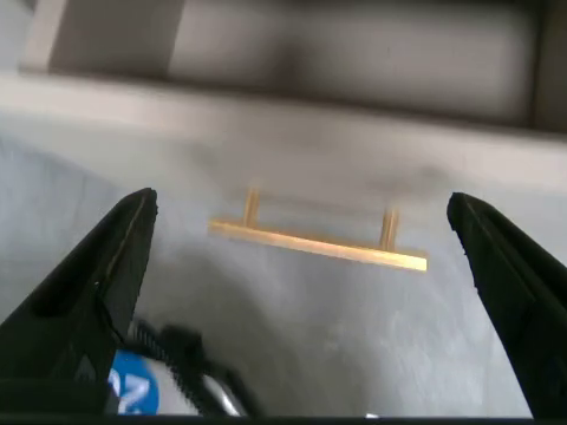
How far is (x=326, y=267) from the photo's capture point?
68.6 centimetres

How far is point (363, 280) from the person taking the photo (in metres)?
0.677

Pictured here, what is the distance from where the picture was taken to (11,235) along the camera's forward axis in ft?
2.445

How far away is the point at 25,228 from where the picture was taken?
745 mm

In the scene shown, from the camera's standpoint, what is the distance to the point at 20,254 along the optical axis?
73.4cm

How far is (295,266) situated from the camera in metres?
0.692

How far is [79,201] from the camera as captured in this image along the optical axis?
0.741 meters

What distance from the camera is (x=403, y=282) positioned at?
673mm

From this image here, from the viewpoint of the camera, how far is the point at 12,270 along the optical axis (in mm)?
728
